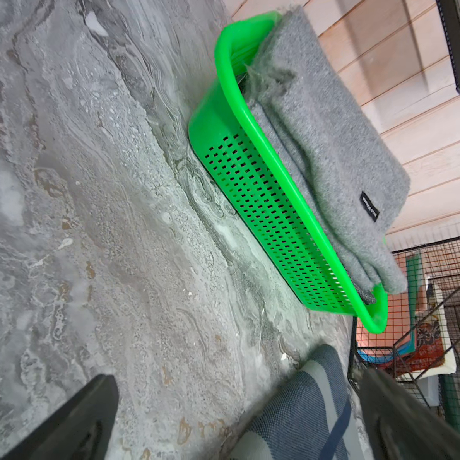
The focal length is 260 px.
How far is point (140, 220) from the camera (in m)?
0.223
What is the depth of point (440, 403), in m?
0.467
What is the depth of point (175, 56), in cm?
31.2
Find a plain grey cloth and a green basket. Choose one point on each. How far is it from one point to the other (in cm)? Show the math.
Plain grey cloth: pixel (298, 122), depth ≈ 21.0 cm
Green basket: pixel (233, 149), depth ≈ 25.3 cm
Difference in the image plane ≈ 5.3 cm
Depth difference = 25.3 − 21.0 = 4.3 cm
Distance = √(difference in the image plane² + depth difference²) = √(5.3² + 4.3²) = 6.8 cm
